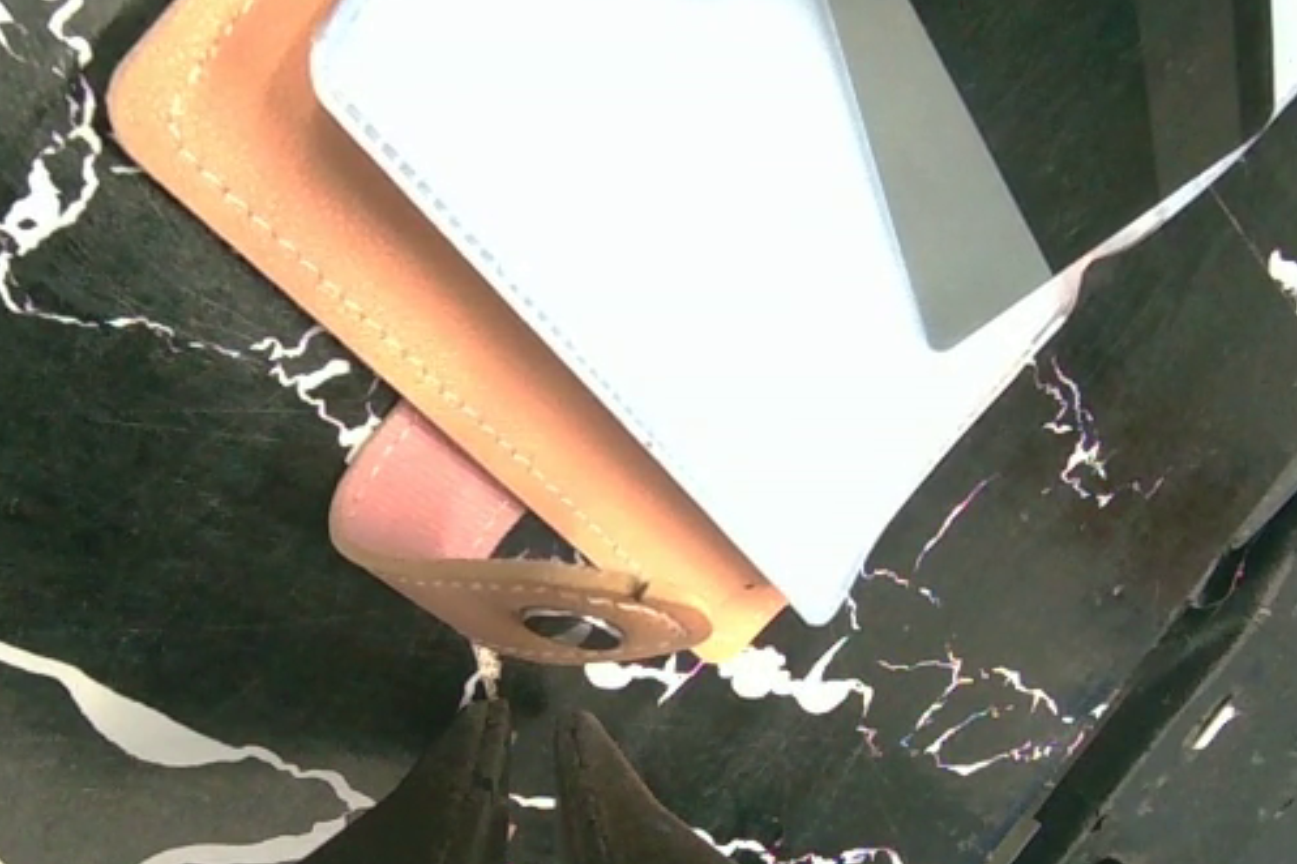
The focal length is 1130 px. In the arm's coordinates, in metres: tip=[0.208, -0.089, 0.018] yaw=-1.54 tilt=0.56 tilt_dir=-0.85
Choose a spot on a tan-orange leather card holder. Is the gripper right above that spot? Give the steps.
Tan-orange leather card holder: at (225, 129)
Where the gripper would land: (512, 715)
Error right in the picture ~ -0.029 m
Error up in the picture ~ 0.076 m
Picture right, in the arm's axes = (cos(yaw), sin(yaw)) = (cos(-1.54), sin(-1.54)) = (0.031, -1.000)
Picture up, in the arm's axes = (-sin(yaw), cos(yaw)) = (1.000, 0.031)
Move = error right * picture right + error up * picture up = -0.029 * (0.031, -1.000) + 0.076 * (1.000, 0.031) = (0.075, 0.031) m
Goal = tip + move = (0.208, -0.089) + (0.075, 0.031) = (0.283, -0.058) m
Distance to move = sqrt(0.075**2 + 0.031**2) = 0.081 m
Lined up (within 0.02 m)? 0.081 >= 0.02, so no
